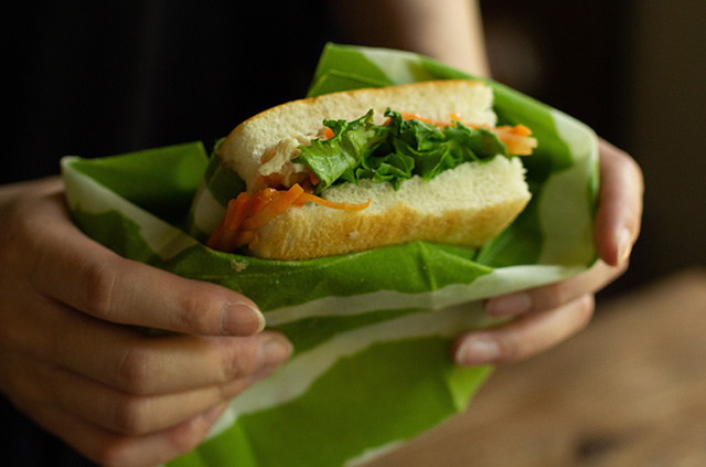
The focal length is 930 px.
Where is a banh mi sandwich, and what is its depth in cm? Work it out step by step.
Pixel: (373, 172)
Edge pixels: (230, 203), (532, 150)
Span in the image = √((532 − 230)² + (203 − 150)²) = 307 px
Real span ≈ 9.0 cm
Depth = focal length × real span / span in the image = 930 × 9.0 / 307 = 27.3 cm
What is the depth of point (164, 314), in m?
0.256
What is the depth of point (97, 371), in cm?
27.1
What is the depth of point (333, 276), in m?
0.269
